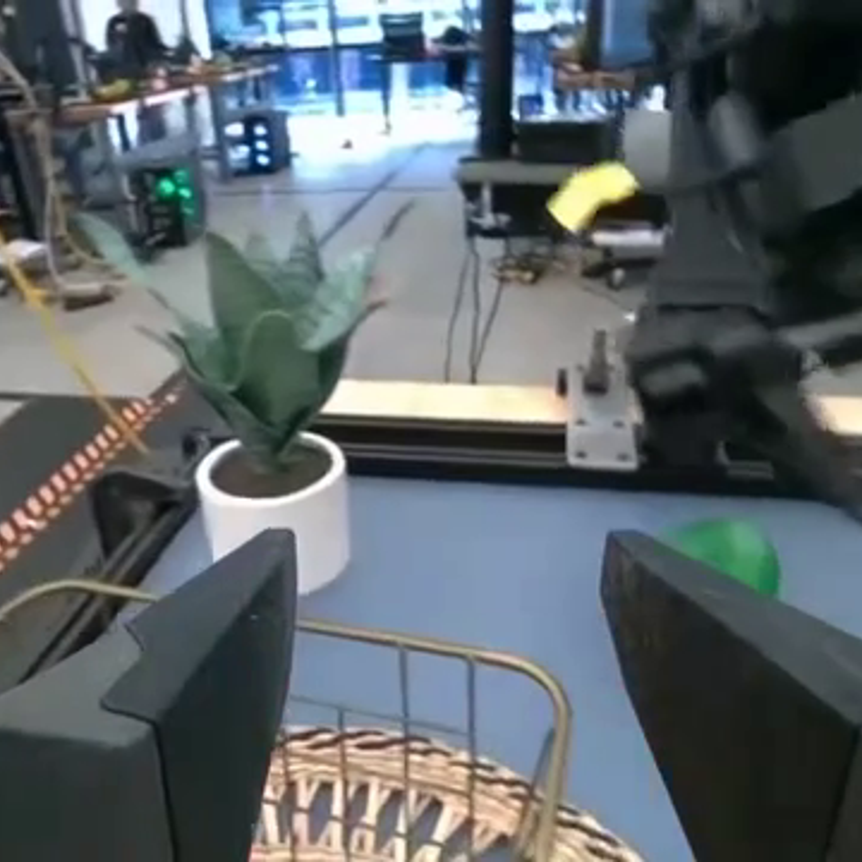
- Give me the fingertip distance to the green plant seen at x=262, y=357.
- About 32.0 cm
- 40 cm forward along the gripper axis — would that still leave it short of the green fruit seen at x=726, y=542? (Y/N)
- N
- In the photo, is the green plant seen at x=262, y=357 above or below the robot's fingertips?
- Above
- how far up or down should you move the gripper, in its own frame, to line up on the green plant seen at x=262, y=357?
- 4.6 cm down
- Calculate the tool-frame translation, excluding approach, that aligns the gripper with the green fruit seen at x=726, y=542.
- 18.2 cm to the right, then 14.1 cm down
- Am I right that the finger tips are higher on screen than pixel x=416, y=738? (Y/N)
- Y
